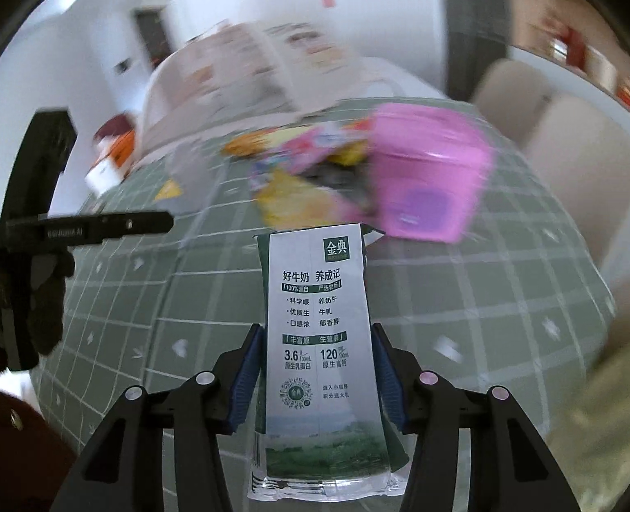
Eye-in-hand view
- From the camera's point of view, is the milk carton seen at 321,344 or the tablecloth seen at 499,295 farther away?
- the tablecloth
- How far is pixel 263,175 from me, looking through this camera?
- about 28.5 cm
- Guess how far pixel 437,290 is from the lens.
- about 16.7 cm
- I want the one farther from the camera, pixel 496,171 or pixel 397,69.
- pixel 397,69
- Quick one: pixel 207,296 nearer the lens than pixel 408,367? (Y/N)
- N
